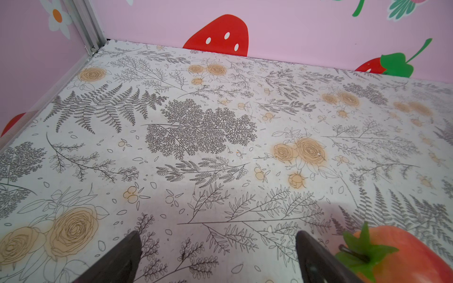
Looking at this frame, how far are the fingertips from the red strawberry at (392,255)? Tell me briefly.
The red strawberry at (392,255) is located 126 millimeters from the end effector's fingertips.
